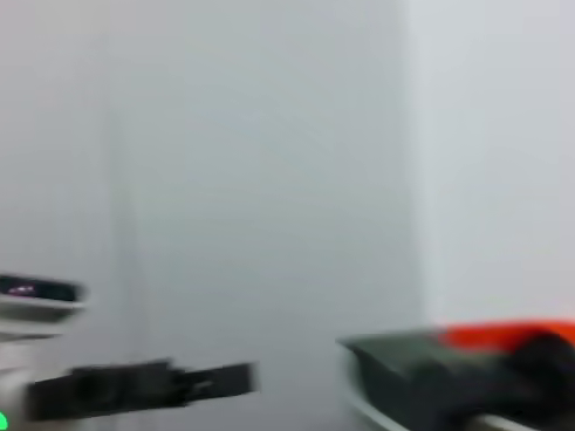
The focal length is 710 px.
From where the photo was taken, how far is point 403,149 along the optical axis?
2.944ft

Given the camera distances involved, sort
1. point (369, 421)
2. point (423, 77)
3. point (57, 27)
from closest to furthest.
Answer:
point (369, 421)
point (57, 27)
point (423, 77)

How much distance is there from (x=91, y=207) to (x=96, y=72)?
14.5cm

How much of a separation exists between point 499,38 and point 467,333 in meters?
0.335

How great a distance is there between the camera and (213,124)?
809mm

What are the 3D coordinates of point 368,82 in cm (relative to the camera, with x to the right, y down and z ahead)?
(9.9, -16.3, 88.0)

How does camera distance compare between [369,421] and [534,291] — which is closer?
[369,421]

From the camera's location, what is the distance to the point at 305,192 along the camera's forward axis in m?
0.849

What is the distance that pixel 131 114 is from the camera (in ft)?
2.544

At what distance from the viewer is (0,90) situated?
72.8 cm

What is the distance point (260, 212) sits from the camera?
0.828 m

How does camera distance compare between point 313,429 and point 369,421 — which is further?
point 313,429

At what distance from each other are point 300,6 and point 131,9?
19.8 centimetres

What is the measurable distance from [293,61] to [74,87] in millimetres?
253

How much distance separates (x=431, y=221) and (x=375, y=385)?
0.363 metres

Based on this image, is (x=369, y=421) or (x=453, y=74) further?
(x=453, y=74)

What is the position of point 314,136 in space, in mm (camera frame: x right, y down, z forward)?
(32, -95, 854)

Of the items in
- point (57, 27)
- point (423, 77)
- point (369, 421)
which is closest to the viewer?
point (369, 421)

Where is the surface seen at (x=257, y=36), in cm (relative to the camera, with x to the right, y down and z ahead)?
(-3.5, -20.6, 82.7)

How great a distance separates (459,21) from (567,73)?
17.6 centimetres

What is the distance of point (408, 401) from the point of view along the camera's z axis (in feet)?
1.738

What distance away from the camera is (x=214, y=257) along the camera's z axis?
2.650 ft

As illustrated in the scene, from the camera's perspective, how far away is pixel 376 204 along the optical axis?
883 mm
